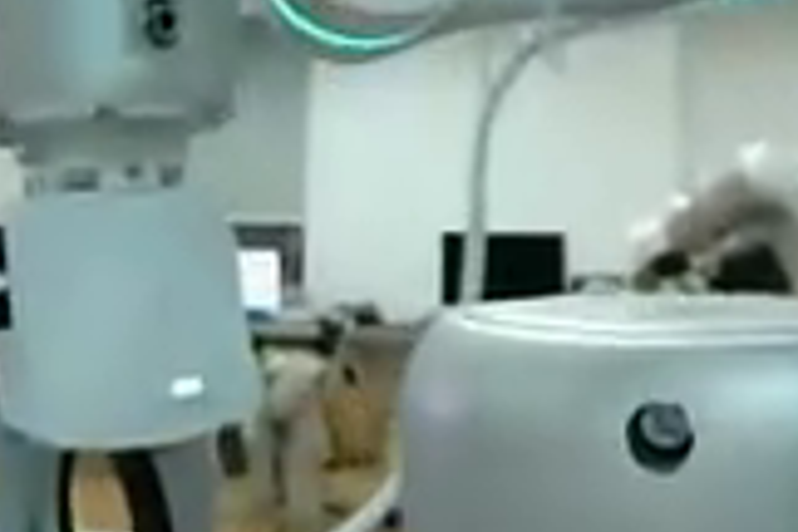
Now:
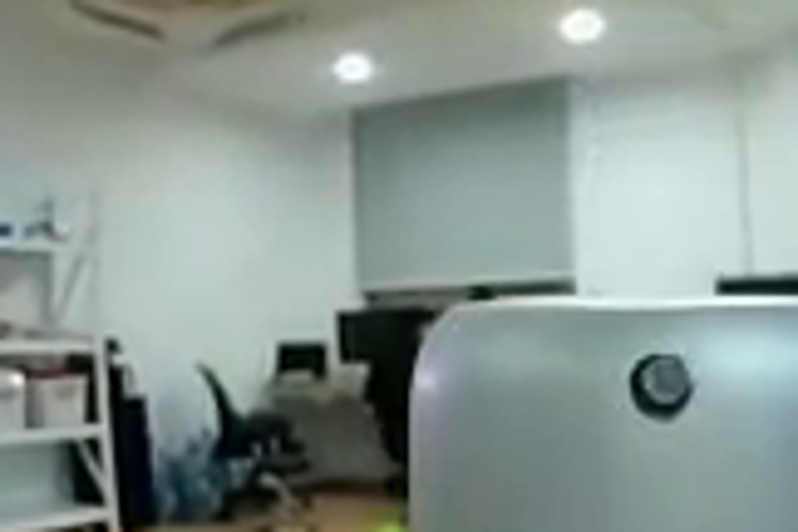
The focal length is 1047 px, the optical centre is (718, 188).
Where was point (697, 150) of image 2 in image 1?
[432, 90]
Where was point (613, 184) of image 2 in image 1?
[346, 122]
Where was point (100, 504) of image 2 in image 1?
out of view
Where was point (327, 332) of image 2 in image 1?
hidden
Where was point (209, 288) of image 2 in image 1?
out of view
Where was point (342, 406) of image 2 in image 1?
hidden
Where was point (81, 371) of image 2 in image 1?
out of view
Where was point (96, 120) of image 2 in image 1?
out of view
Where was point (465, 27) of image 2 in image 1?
out of view
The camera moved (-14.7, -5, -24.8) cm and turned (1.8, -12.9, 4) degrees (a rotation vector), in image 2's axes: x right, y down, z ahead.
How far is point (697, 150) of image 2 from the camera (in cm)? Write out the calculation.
Same point in image 1: (432, 90)
Lens distortion: too large to triangulate
Depth by eye ≈ 568.8 cm
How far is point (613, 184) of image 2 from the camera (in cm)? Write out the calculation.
Same point in image 1: (346, 122)
Lens distortion: too large to triangulate
Depth by eye ≈ 577.9 cm
